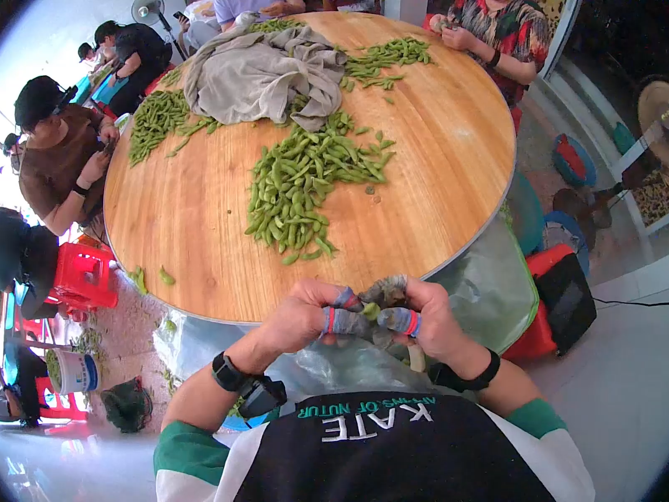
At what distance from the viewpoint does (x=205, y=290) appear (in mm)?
371

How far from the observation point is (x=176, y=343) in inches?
15.35

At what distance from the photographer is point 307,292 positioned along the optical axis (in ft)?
0.870

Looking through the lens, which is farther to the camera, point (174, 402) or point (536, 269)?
point (536, 269)

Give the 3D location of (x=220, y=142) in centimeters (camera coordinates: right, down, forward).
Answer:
(-23.7, -22.9, 46.5)

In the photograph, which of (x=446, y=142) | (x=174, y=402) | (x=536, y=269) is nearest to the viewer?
(x=174, y=402)

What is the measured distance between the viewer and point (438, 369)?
0.321 m

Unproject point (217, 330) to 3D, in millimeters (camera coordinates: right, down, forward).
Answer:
(-208, 141, 407)

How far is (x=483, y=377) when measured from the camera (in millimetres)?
256

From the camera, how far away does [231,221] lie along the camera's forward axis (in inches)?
15.98

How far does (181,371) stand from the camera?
0.352m

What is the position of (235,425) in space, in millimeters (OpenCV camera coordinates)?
(-139, 243, 279)

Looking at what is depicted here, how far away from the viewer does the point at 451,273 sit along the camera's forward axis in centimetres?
40.6

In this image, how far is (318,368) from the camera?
365 millimetres

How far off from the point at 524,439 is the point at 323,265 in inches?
13.31

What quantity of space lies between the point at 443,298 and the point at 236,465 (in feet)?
0.892

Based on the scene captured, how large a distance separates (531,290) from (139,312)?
5.262 ft

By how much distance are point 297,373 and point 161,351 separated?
0.292 meters

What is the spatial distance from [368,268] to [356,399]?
18.1 centimetres

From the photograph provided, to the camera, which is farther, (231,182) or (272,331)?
(231,182)

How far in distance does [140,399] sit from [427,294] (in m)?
1.466

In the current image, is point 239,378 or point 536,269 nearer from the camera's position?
point 239,378

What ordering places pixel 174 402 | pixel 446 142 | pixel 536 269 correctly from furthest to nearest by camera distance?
pixel 536 269
pixel 446 142
pixel 174 402
